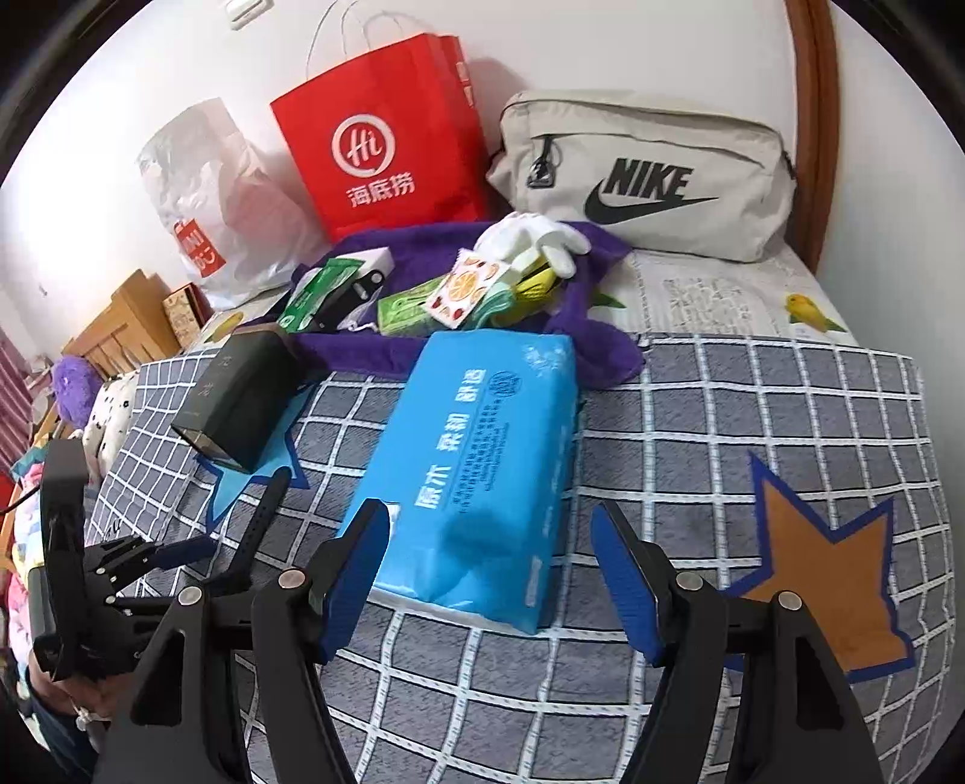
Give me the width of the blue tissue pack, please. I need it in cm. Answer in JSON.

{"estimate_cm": 9.3}

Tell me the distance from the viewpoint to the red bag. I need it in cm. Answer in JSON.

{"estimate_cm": 32.5}

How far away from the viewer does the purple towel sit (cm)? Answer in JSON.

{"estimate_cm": 27.1}

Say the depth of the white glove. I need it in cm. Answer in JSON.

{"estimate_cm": 25.0}

